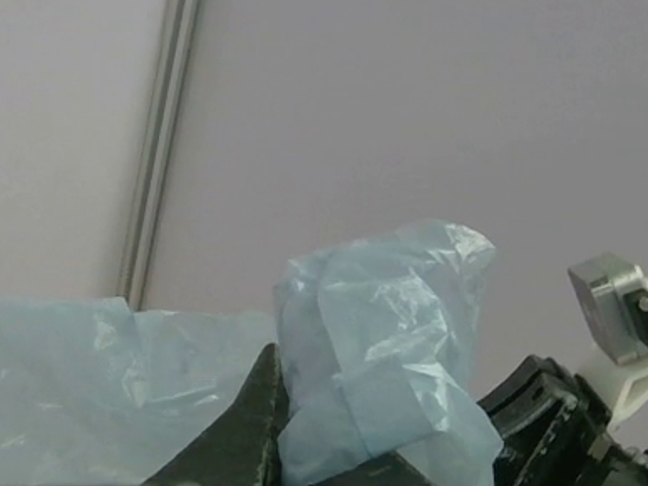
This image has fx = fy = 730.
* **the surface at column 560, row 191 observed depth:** 30 inches.
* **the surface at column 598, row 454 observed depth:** 12 inches.
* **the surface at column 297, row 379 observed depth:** 4 inches.
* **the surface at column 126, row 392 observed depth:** 6 inches.
